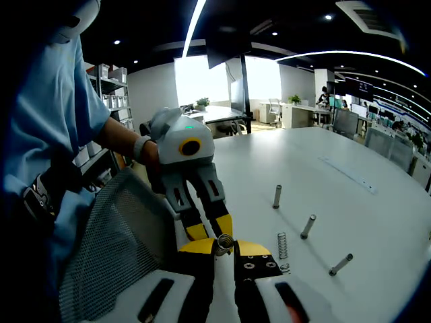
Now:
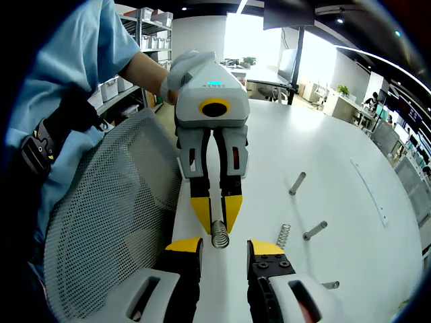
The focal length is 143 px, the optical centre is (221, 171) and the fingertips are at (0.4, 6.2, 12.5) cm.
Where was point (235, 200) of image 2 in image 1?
[225, 220]
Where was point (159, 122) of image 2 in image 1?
[141, 179]
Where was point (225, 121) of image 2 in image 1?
[199, 159]
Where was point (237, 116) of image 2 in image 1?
[208, 153]
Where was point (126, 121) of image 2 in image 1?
[112, 181]
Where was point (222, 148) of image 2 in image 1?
[199, 183]
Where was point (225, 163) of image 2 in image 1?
[206, 193]
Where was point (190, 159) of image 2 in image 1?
[177, 197]
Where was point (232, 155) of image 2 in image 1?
[210, 186]
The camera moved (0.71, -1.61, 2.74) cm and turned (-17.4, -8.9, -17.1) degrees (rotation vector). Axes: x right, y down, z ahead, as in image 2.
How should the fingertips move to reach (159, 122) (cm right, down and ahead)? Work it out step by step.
Match in image 1: (141, 179)
Lens distortion: too large to triangulate
Depth ≈ 27.3 cm
Right of the camera ≈ -13.1 cm
Down from the camera ≈ -10.4 cm
Offset = (right, down, depth) − fingertips = (-13.1, -10.4, 27.3) − (0.4, 6.2, 12.5) = (-13.5, -16.6, 14.8) cm
Would the fingertips close on that exact spot? no
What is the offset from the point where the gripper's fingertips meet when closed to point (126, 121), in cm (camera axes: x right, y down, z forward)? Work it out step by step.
Match in image 1: (112, 181)
Lens distortion: too large to triangulate
Depth ≈ 20.2 cm
Right of the camera ≈ -16.7 cm
Down from the camera ≈ -8.9 cm
Offset = (right, down, depth) − fingertips = (-16.7, -8.9, 20.2) − (0.4, 6.2, 12.5) = (-17.1, -15.1, 7.7) cm
Would the fingertips close on that exact spot? no
